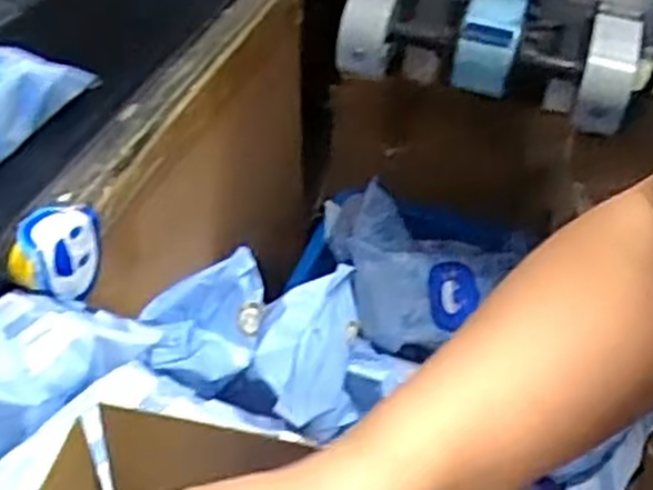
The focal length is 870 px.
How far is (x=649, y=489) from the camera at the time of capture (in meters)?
0.256

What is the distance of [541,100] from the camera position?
1.229 m

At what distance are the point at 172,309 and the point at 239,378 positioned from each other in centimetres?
7.8

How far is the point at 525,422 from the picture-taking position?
0.334 m

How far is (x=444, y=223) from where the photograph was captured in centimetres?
119.8

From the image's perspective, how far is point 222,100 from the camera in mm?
844

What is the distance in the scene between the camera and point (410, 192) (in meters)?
1.352

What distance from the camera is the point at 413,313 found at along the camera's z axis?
1.020 meters

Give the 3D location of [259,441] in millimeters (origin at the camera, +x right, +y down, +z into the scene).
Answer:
(-34, 100, 446)

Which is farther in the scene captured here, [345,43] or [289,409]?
[345,43]

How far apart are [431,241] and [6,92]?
652 mm

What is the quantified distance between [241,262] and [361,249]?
1.183 ft

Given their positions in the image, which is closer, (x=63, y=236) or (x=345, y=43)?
(x=63, y=236)

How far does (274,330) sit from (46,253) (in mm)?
202

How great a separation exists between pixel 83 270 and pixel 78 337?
0.300ft

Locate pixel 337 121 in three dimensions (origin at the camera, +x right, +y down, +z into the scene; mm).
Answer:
(15, -180, 1254)

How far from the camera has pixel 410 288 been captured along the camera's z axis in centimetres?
102.4

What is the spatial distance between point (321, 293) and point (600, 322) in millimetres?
420

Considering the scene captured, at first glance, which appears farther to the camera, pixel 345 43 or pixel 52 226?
pixel 345 43

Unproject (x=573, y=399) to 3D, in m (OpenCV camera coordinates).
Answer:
(0.097, 0.061, 0.345)

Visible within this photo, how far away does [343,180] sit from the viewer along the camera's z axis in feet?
4.350
